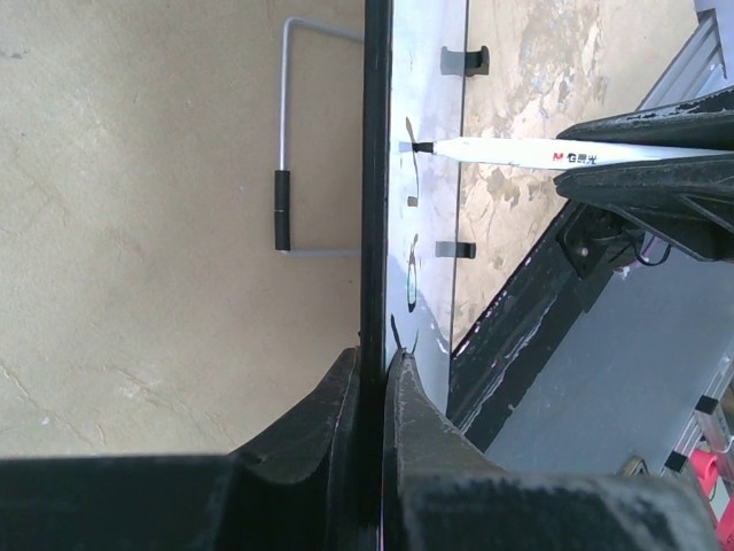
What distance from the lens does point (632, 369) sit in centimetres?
64.3

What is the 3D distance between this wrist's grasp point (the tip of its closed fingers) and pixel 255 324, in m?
0.212

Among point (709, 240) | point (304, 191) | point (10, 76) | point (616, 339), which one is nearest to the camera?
point (709, 240)

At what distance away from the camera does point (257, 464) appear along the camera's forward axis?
0.069 meters

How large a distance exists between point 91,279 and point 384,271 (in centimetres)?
23.6

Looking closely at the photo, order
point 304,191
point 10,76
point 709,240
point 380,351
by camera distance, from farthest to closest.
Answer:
point 304,191
point 10,76
point 709,240
point 380,351

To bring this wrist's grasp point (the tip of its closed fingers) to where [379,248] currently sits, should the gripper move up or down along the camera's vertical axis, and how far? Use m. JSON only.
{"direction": "up", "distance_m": 0.032}

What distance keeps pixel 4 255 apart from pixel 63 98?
0.087m

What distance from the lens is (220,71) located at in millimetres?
305

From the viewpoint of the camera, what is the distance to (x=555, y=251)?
50.8 cm

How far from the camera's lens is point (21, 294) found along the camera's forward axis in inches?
10.69

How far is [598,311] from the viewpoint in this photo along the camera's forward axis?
1.871 ft

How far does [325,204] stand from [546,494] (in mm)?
334

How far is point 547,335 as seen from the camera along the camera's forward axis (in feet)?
1.711

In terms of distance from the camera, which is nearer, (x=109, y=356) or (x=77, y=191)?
(x=77, y=191)

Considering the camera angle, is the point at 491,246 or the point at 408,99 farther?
the point at 491,246

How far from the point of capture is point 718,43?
622 millimetres

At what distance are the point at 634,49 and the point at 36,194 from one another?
1.910 ft

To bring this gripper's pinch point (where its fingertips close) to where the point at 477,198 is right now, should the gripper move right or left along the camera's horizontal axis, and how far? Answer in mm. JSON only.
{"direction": "right", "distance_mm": 97}

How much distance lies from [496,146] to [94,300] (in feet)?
0.800

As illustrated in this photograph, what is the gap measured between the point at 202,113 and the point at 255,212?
0.068 metres

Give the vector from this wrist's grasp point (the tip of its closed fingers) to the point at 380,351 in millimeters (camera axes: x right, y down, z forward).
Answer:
(0, -8, -32)

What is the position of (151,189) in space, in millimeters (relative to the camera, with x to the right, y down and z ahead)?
(-125, -50, 296)

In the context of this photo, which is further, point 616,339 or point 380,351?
point 616,339

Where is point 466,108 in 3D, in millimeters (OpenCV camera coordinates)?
(85, -142, 416)

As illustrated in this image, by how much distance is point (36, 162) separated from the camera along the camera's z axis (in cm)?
26.6

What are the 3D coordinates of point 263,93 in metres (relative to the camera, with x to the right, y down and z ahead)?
(-0.066, -0.116, 0.321)
